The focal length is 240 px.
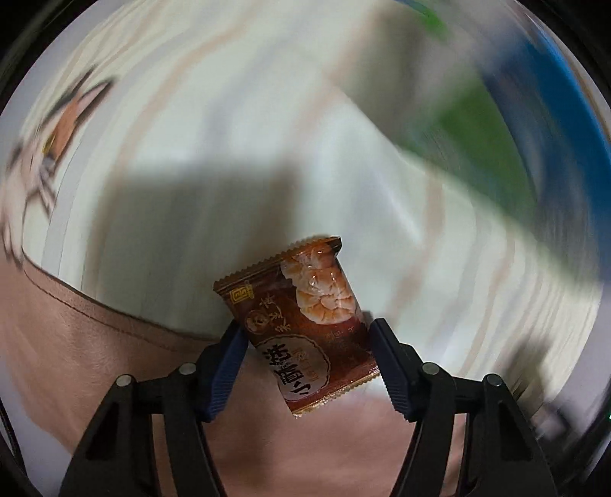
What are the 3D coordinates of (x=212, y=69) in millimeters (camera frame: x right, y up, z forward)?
(-53, 106, 89)

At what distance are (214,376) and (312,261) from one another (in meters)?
0.060

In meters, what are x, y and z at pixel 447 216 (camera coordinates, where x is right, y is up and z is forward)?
(0.081, 0.025, 0.118)

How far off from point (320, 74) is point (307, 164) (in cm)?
6.0

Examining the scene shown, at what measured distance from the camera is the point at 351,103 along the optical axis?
0.344ft

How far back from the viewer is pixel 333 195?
4.23 inches

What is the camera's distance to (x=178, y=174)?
0.300ft

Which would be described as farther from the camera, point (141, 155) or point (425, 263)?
point (425, 263)

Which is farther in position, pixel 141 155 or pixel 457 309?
pixel 457 309

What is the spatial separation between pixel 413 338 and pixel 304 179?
0.106 meters

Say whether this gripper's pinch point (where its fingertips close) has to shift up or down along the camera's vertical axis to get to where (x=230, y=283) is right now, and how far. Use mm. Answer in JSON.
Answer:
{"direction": "up", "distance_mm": 25}

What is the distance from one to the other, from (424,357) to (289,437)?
0.102 meters

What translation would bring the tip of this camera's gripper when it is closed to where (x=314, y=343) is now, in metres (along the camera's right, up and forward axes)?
(0.003, -0.003, -0.030)

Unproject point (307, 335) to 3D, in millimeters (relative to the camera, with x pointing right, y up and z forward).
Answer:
(0, -33, 100)

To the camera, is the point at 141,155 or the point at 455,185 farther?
the point at 455,185

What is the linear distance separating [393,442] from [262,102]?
0.242 metres

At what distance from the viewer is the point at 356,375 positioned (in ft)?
0.341

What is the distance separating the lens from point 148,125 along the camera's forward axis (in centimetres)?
8.3

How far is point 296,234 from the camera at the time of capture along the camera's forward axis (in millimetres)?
107

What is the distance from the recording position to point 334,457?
0.129 meters

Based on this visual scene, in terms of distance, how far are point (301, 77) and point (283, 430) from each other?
0.691 feet

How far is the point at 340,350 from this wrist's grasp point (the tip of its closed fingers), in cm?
3.3

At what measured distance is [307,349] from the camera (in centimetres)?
10.0

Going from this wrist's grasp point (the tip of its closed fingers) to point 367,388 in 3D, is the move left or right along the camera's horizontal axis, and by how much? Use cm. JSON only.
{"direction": "right", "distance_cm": 3.6}

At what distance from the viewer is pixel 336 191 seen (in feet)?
0.353
